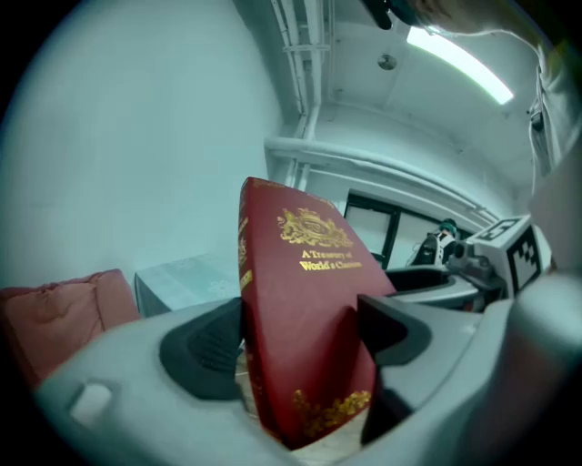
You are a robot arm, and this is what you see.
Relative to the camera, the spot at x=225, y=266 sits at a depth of 117.9 centimeters.
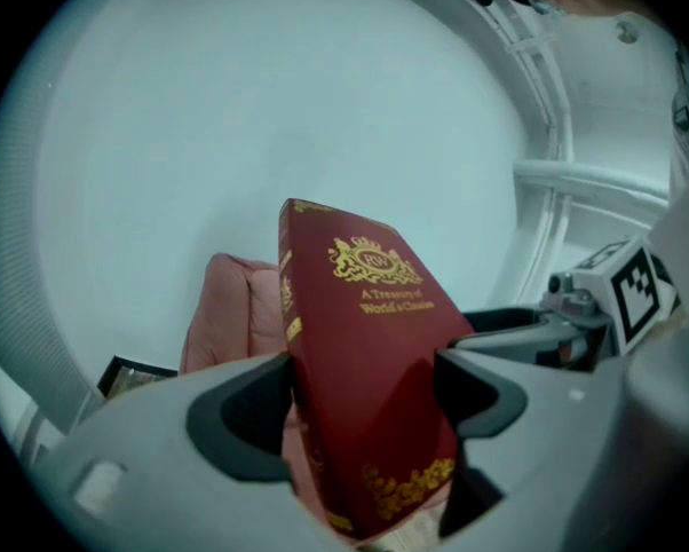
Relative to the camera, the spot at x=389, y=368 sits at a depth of 9.5 centimeters.
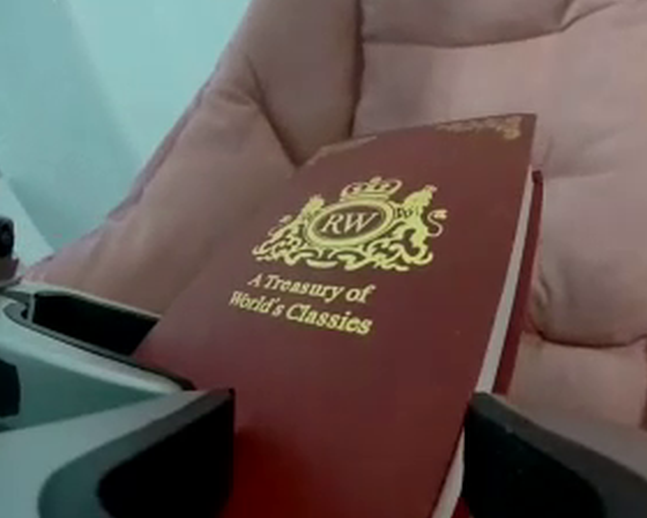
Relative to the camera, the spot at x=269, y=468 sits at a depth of 8.7 centimeters.
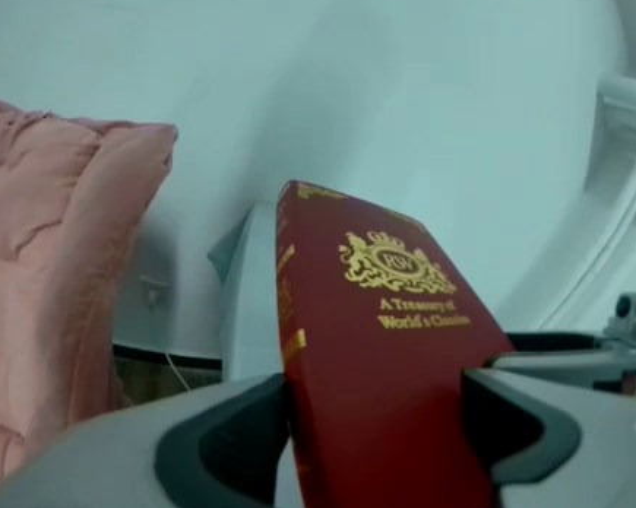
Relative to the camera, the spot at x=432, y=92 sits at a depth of 50.3 centimeters.
